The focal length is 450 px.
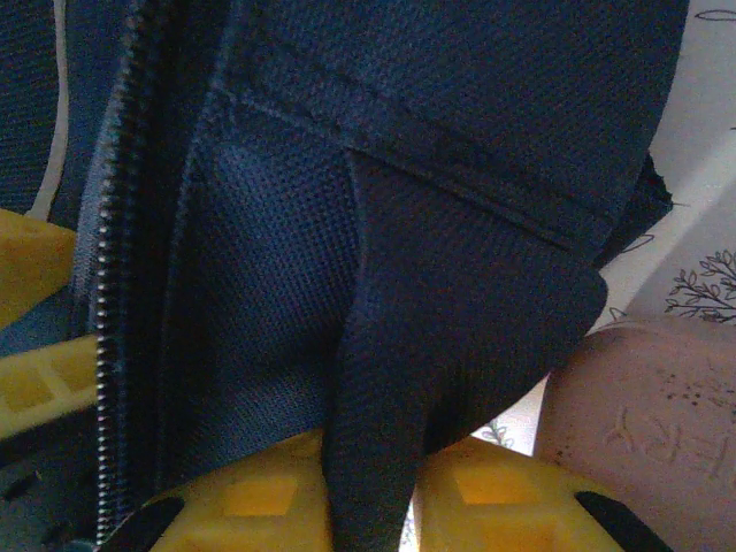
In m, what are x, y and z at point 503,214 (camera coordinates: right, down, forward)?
(0.021, -0.010, 0.072)

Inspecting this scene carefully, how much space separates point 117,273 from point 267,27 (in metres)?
0.042

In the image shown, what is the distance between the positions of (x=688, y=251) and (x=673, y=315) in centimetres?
1.5

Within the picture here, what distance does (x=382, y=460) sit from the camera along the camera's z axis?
0.070 m

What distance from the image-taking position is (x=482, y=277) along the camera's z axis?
73 mm

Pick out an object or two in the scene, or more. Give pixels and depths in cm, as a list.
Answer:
- zip (112, 288): 6.9 cm

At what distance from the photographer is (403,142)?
0.067 meters

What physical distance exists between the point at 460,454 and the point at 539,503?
0.016 m

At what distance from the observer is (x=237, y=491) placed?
6.7cm

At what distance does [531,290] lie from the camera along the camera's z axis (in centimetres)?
7.6

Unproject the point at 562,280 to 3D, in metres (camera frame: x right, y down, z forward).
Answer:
(0.033, 0.001, 0.078)

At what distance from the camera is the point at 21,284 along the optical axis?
0.134 meters

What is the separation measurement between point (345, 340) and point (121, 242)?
37 mm

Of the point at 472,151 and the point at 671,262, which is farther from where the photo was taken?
the point at 671,262

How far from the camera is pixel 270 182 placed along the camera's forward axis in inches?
2.70

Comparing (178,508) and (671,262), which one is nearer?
(178,508)

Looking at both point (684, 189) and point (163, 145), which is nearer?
point (163, 145)

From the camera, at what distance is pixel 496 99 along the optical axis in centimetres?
6.8
